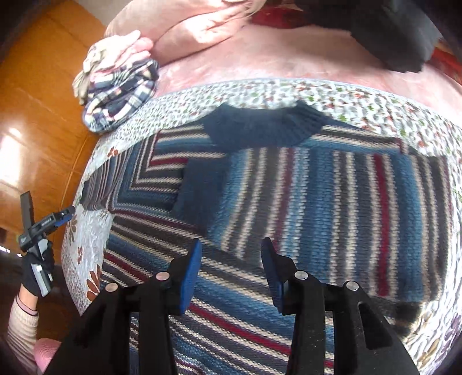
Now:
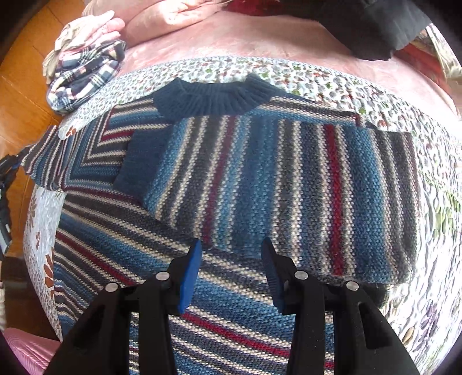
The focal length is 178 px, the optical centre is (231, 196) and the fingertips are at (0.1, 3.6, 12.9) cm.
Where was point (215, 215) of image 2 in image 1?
[281, 247]
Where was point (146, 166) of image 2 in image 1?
[207, 197]
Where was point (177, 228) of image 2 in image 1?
[245, 259]
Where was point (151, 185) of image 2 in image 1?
[214, 217]
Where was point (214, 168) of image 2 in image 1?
[278, 202]
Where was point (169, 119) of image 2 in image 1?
[224, 148]
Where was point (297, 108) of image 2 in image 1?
[347, 137]
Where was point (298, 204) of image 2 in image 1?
[354, 235]
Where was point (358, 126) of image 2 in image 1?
[402, 153]
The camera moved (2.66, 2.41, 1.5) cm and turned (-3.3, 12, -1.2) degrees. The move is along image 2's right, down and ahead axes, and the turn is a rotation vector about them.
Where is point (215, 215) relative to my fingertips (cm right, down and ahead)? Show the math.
Match in image 1: (281, 247)
Lens distortion: too large to triangulate
Depth ≈ 15.9 cm
Right of the camera = (x - centre x) · depth / focal length = (215 - 231) · 15.9 / 178 = -1.4 cm
Down from the camera = (y - centre y) · depth / focal length = (215 - 196) · 15.9 / 178 = 1.7 cm
From the fingertips = (right, down, depth) - fingertips = (-1.4, 1.7, 15.9) - (0.1, 3.6, 12.9) = (-1.5, -1.9, 3.0) cm
Between the fingers? no
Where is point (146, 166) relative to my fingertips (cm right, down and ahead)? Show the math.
Match in image 1: (207, 197)
Lens distortion: too large to triangulate
Depth ≈ 19.3 cm
Right of the camera ≈ -10.0 cm
Down from the camera ≈ -3.5 cm
From the fingertips = (right, down, depth) - fingertips = (-10.0, -3.5, 19.3) - (0.1, 3.6, 12.9) = (-10.1, -7.1, 6.4) cm
Between the fingers? no
